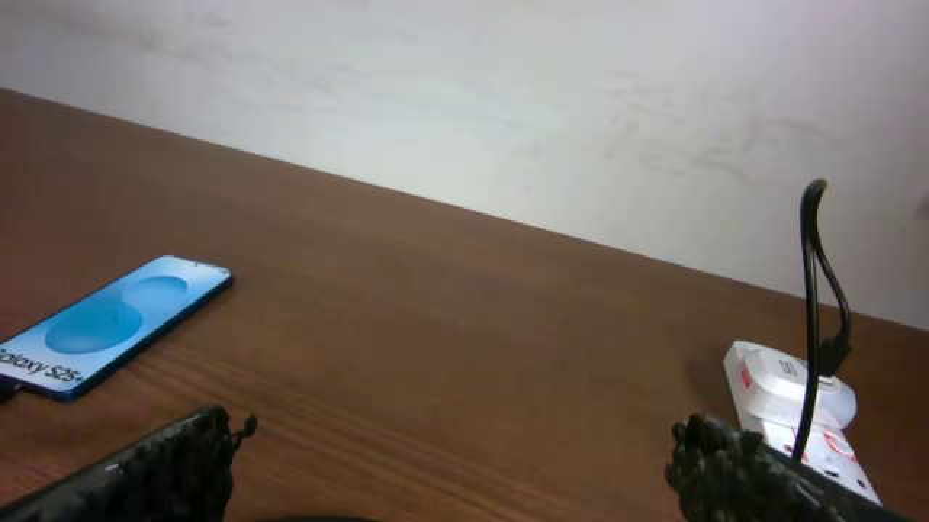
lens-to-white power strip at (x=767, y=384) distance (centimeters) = 32.4
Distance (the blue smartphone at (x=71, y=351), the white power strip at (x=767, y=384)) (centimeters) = 46.9
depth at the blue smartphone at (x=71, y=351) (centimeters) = 30.6
